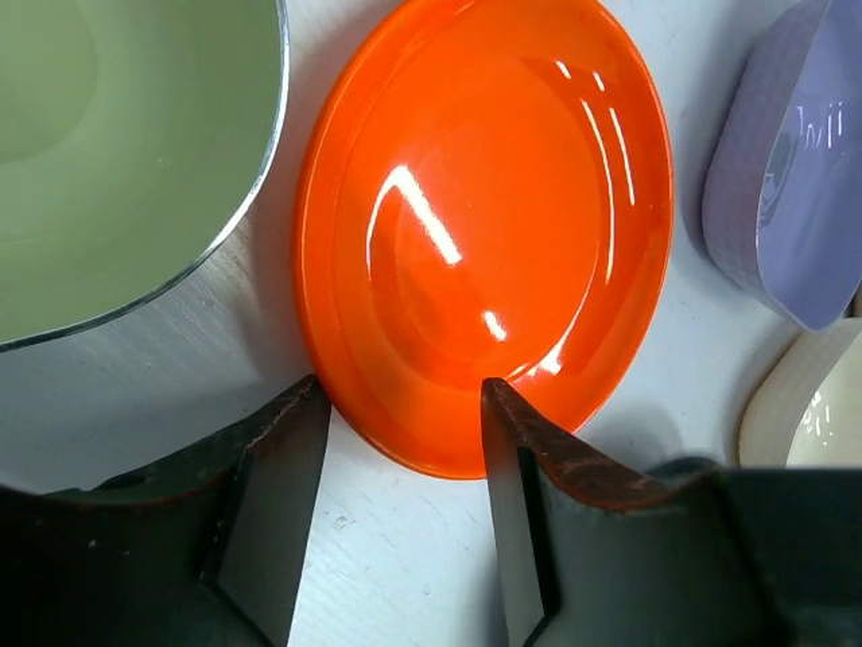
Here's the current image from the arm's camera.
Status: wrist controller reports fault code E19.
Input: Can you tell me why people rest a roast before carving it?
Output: Resting lets the juices settle back into the meat, so less runs out when it is carved.
Input: How much reach is still needed along the approach axis to get level with the orange plate at (486, 231)?
Output: I'd say 5.2 centimetres.
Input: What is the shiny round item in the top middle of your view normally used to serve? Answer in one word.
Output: Food
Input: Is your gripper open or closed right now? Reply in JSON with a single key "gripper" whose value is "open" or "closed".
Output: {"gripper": "open"}
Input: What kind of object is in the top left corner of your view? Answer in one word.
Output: Bowl
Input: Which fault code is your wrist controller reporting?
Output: My wrist controller is reporting fault code E19.
